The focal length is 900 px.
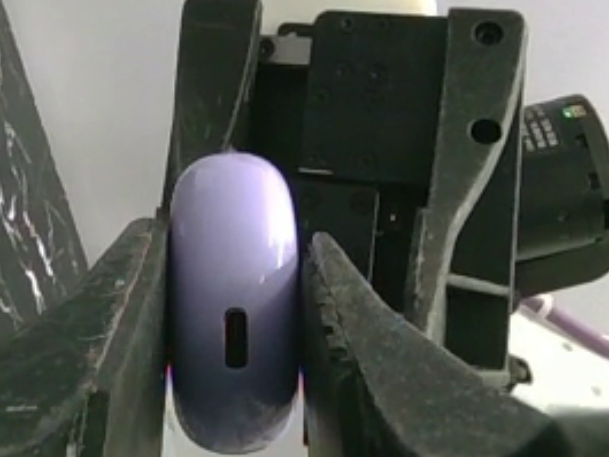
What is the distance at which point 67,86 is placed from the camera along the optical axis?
68.9 centimetres

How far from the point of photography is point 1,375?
0.281 feet

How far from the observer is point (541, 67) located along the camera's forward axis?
694 mm

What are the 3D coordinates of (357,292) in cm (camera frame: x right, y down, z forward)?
(0.6, 0.8, 11.3)

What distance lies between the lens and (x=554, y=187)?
12.76 inches

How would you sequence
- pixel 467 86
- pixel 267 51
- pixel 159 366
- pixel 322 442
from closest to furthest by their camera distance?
pixel 322 442 → pixel 159 366 → pixel 467 86 → pixel 267 51

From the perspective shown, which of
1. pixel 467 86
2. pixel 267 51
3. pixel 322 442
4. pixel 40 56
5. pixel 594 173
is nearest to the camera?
pixel 322 442

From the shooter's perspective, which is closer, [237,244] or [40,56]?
[237,244]

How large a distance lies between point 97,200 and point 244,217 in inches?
24.05

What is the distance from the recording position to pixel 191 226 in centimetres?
13.7

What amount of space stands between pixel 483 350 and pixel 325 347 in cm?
14.7

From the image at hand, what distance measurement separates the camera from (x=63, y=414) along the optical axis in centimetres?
7.4

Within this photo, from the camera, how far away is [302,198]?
24.7cm

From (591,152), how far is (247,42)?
0.144m

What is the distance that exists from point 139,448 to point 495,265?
0.153 m

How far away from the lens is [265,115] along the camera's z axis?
0.258 meters

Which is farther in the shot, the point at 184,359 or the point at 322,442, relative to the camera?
the point at 184,359

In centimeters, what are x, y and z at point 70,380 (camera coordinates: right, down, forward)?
(-2.2, 1.4, 8.5)

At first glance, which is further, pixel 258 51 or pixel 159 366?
pixel 258 51

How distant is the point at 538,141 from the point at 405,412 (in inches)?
10.45

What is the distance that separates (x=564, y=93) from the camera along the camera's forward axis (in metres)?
0.698

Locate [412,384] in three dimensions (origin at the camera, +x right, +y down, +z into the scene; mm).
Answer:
(10, 14, 85)

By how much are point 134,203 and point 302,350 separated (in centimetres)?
60.5
